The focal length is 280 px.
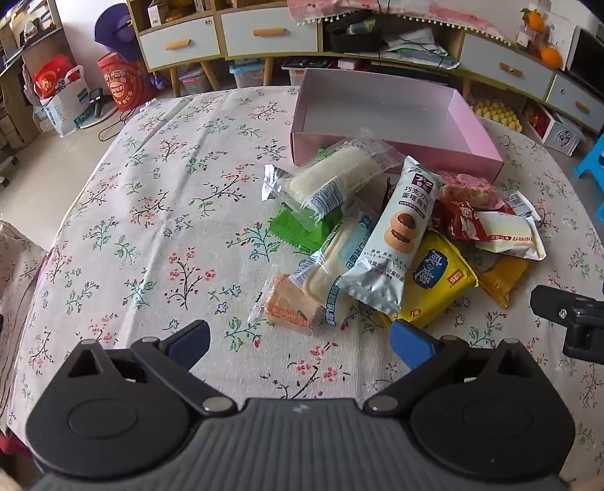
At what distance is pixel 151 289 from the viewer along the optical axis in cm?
23.0

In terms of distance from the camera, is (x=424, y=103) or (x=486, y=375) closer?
(x=486, y=375)

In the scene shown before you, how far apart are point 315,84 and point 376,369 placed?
1.277 feet

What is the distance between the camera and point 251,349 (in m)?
0.200

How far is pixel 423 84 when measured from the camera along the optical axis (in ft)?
1.121

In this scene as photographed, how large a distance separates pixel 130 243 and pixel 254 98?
294 mm

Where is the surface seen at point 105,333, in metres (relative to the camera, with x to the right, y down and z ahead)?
(-0.179, 0.071, 0.208)

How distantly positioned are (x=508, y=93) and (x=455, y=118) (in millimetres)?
1201

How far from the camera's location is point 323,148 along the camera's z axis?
0.277 meters

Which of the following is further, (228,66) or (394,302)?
(228,66)

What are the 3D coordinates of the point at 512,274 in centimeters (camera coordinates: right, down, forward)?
(20.2, 1.7, 21.0)

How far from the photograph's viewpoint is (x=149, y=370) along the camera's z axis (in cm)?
7.2

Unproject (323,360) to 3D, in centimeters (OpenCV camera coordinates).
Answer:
(1.8, 7.5, 19.4)

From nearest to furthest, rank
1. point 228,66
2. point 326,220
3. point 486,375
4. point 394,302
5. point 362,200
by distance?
point 486,375, point 394,302, point 326,220, point 362,200, point 228,66

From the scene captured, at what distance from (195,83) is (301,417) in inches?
53.08

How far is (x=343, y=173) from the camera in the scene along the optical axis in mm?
209

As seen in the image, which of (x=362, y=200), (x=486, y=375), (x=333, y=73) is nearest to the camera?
(x=486, y=375)

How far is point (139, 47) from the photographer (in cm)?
84.2

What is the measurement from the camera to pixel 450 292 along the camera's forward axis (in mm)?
188

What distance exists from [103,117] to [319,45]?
3.873ft

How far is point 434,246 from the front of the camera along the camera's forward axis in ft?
0.677

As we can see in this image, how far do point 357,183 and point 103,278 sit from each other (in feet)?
0.858

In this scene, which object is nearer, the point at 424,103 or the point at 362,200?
the point at 362,200
